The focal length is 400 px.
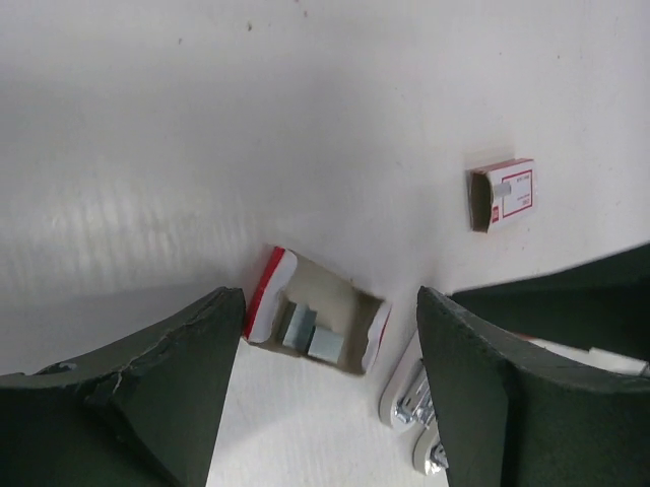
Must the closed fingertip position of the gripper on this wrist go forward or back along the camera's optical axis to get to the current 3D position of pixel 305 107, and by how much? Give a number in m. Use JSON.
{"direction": "forward", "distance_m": 0.021}

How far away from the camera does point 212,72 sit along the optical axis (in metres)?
0.144

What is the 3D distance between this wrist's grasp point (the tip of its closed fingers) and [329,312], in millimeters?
37

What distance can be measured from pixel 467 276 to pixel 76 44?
23.3cm

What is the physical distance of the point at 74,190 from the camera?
0.120 m

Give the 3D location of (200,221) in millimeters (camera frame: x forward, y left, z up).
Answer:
(145, 45, 9)

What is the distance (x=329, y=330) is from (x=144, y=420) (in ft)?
0.368

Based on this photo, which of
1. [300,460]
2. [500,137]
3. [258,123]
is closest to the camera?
[258,123]

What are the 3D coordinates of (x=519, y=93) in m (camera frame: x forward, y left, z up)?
(0.289, -0.142, 0.113)

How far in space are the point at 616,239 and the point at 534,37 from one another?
28.3cm

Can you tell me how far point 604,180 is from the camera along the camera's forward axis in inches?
16.49

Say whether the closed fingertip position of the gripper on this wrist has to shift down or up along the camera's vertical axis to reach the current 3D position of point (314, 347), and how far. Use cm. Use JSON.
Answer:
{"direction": "down", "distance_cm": 2.5}

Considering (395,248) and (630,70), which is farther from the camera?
(630,70)

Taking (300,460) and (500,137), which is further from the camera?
(500,137)

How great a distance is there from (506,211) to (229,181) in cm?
19.2

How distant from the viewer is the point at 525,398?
0.215ft

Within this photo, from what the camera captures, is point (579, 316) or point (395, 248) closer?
point (579, 316)

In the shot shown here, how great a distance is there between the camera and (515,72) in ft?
0.933

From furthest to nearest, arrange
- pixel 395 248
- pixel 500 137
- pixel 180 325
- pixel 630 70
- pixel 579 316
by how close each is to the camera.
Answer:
pixel 630 70
pixel 500 137
pixel 395 248
pixel 579 316
pixel 180 325

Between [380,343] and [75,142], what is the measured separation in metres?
0.156

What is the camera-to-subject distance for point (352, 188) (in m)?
0.191

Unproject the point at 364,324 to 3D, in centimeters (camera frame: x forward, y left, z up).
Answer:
(19.3, -1.9, -3.7)

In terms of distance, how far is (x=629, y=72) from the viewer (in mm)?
451

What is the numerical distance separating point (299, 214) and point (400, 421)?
0.416 ft

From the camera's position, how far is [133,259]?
131 mm

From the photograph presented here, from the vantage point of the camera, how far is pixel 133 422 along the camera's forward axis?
7.2 cm

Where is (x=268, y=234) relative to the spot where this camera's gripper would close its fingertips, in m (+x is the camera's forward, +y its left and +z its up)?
(0.014, 0.023, 0.023)
